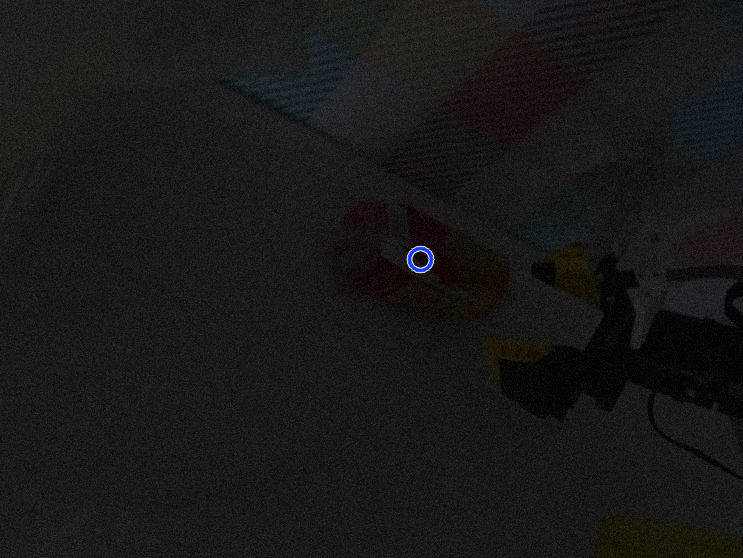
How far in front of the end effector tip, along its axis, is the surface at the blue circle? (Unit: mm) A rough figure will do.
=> 346
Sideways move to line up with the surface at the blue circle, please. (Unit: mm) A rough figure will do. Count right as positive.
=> +97
